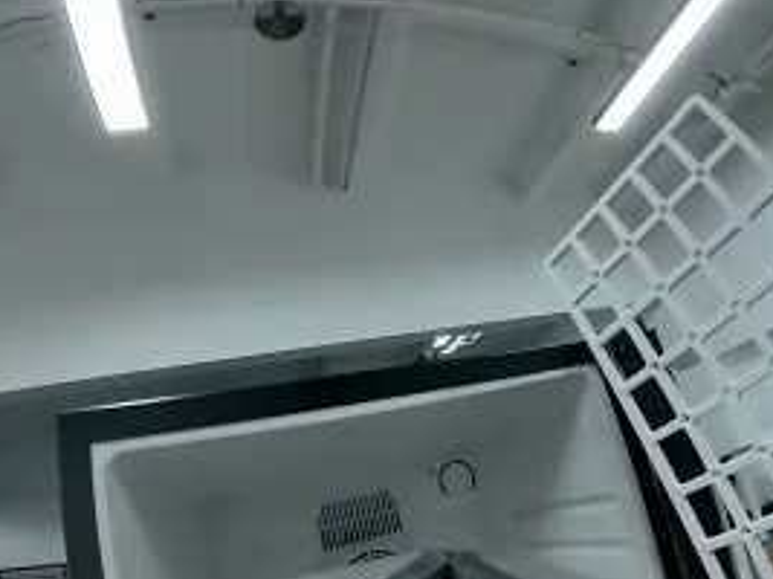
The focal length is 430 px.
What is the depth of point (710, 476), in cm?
21.5
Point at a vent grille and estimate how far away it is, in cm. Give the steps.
Pixel: (357, 519)
Endpoints: (321, 528), (397, 511)
Apparent span = sqrt((397 - 321)^2 + (528 - 511)^2) = 78 px
True span: about 8.4 cm
Distance from the camera = focal length * true span / apparent span = 430 * 8.4 / 78 = 46.3 cm
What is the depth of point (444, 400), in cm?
30.8
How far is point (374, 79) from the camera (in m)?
2.33
